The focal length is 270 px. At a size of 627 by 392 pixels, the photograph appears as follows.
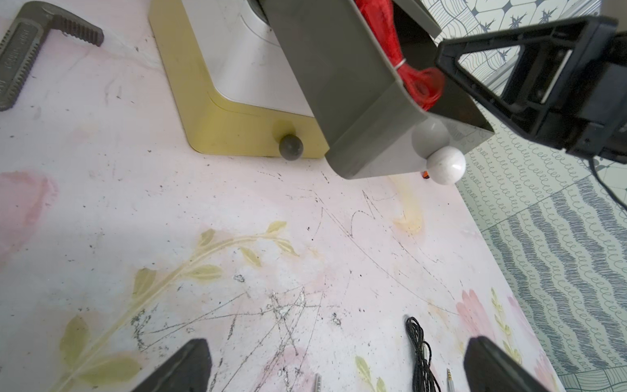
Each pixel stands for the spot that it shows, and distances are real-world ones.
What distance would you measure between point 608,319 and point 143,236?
0.87 m

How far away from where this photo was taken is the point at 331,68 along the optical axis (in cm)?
15.7

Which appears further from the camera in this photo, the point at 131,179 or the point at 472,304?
the point at 472,304

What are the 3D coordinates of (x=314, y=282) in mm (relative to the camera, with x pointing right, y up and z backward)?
(2, -88, -293)

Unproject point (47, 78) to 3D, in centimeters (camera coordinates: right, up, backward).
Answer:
(-21.6, 9.0, -24.4)

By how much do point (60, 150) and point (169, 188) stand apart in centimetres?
7.4

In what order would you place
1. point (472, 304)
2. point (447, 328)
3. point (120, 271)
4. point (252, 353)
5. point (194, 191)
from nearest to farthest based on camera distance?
point (120, 271), point (252, 353), point (194, 191), point (447, 328), point (472, 304)

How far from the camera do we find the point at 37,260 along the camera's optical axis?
183mm

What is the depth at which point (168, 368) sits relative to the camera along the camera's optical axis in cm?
8.0

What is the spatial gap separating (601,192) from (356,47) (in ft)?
2.50

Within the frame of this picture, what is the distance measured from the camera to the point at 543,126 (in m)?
0.16

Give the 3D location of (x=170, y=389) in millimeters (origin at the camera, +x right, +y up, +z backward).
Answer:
(-38, -49, -77)

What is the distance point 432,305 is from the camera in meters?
0.40

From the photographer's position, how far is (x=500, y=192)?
725 mm

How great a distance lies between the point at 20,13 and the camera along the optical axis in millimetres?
249

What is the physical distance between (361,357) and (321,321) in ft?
0.19

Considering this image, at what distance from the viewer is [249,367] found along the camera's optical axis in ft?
0.71

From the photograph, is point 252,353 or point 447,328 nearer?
point 252,353

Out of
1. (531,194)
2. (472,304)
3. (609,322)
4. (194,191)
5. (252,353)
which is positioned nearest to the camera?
(252,353)

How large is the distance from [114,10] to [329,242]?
0.34 m

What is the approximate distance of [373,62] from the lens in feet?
0.45

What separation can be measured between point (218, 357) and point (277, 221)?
13.5cm

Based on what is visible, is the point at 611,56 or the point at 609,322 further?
the point at 609,322
